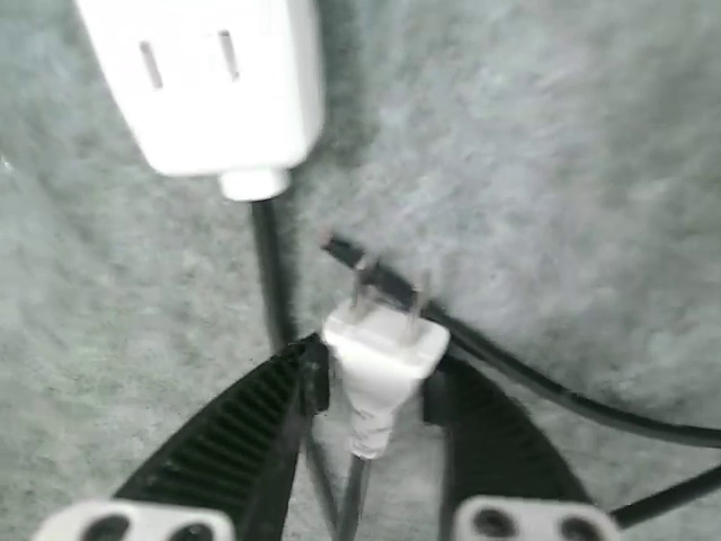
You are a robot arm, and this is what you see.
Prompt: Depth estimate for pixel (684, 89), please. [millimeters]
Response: Roughly 82 mm.

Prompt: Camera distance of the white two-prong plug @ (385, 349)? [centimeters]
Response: Maybe 10.7 cm.

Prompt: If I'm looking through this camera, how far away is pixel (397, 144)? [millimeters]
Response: Estimated at 94 mm.

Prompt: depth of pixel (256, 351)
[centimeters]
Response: I'd say 12.5 cm.

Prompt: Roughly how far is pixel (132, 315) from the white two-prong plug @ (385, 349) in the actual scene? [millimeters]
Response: The distance is about 64 mm.

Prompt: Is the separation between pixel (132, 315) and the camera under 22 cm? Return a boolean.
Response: True

